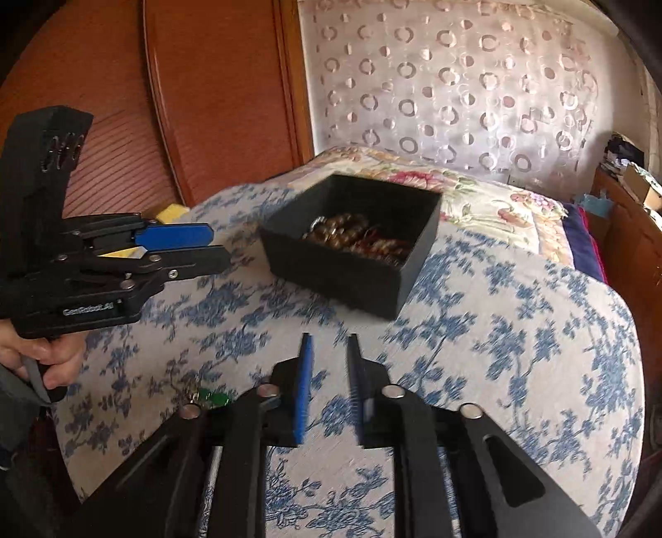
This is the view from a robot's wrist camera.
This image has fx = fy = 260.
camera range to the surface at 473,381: 14 cm
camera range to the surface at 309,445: 13 cm
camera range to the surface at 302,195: 24 cm
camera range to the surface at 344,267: 18 cm
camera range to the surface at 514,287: 20 cm
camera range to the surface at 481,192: 96 cm
